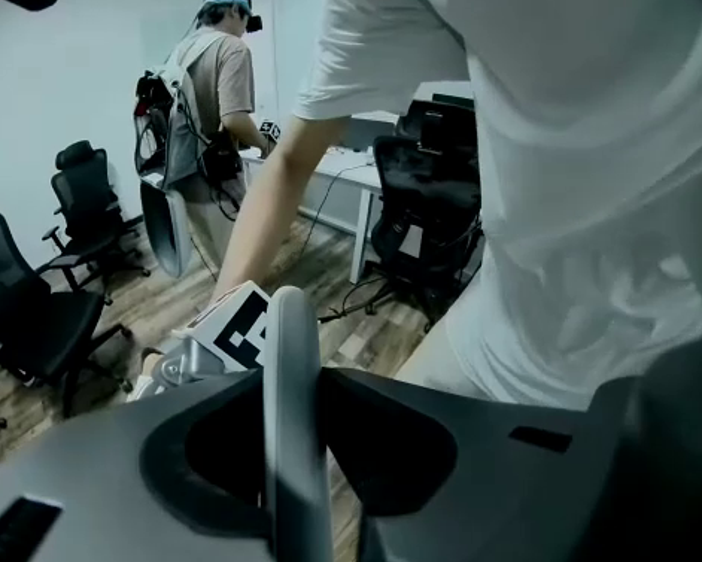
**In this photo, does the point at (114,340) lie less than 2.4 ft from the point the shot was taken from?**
no

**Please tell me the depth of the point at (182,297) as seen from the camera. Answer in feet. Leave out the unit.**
4.3

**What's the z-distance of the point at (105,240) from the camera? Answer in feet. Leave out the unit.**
3.1

